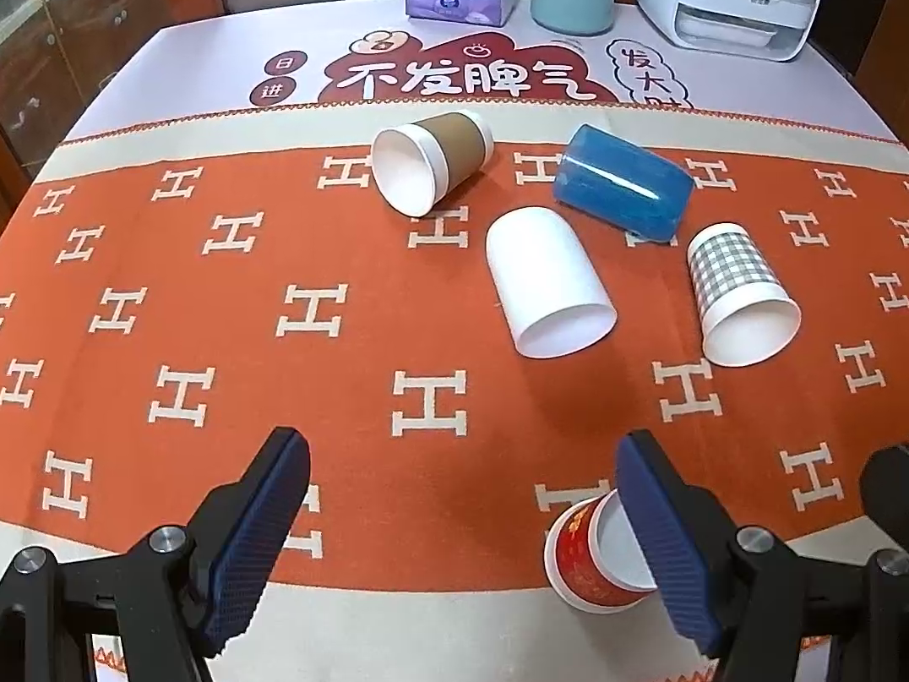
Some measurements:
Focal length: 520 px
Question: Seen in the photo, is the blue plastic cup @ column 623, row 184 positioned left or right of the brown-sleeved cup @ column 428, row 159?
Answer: Right

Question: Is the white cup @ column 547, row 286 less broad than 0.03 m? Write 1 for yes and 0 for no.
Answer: 0

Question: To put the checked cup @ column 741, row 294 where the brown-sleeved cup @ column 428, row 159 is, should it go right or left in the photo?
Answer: Left

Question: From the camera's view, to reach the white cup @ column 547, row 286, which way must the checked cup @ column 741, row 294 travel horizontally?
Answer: Left

